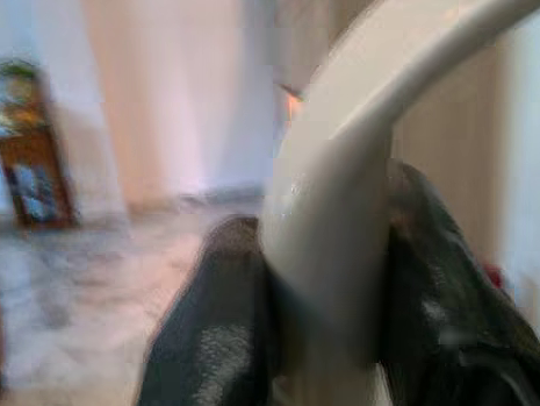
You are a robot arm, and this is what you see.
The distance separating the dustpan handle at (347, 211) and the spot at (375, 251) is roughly 0.8 cm.
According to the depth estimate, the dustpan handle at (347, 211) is 6.5 cm from the camera.
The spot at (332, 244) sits 6.7 cm from the camera.
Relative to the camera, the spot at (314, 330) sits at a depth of 7.4 cm.
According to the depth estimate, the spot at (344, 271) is 6.9 cm from the camera.
